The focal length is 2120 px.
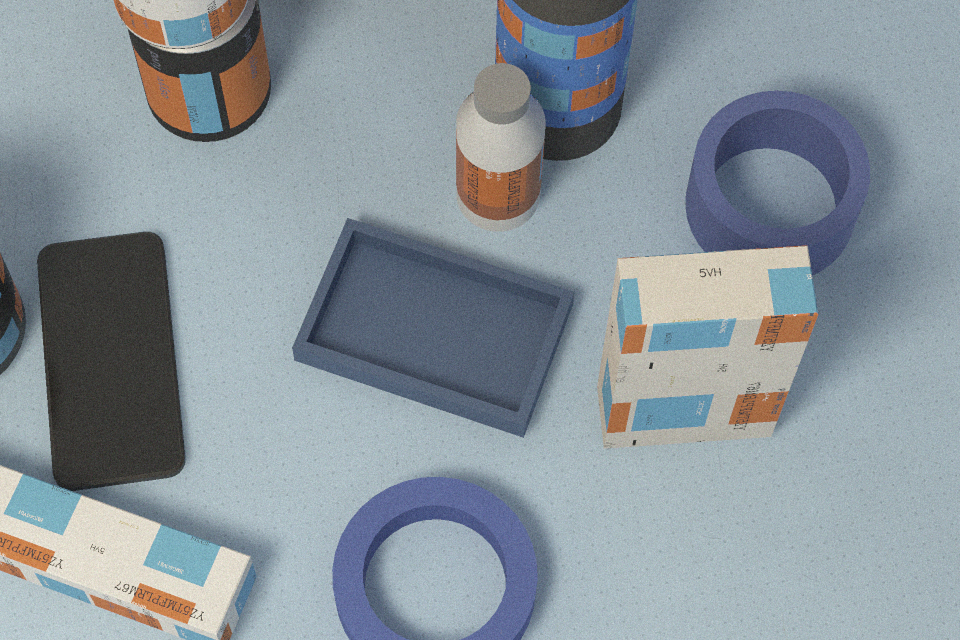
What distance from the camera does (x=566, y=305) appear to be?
1186 mm

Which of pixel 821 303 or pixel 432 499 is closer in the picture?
pixel 432 499

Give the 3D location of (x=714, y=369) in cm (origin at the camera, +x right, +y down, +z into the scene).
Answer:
(11.9, 2.5, 107.6)

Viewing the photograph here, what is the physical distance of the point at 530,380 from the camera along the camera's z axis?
1.168 m

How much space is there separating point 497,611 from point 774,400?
18.4 centimetres

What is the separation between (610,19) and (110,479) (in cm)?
36.6

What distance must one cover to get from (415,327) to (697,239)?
0.561 feet

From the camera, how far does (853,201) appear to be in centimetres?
118.1

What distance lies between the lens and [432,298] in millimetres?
1205

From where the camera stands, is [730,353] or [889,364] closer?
[730,353]

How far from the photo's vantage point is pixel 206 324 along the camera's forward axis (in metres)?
1.200

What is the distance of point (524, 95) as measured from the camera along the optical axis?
44.09 inches

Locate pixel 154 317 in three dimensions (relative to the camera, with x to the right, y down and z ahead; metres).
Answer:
(-0.183, -0.001, 1.193)

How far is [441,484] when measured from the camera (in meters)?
1.138

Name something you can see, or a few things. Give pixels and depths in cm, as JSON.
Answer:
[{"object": "bottle", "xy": [499, 150], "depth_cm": 114.1}, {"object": "tray", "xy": [434, 327], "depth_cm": 119.7}]

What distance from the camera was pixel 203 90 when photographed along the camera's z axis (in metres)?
1.187

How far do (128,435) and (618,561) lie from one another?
0.908 ft
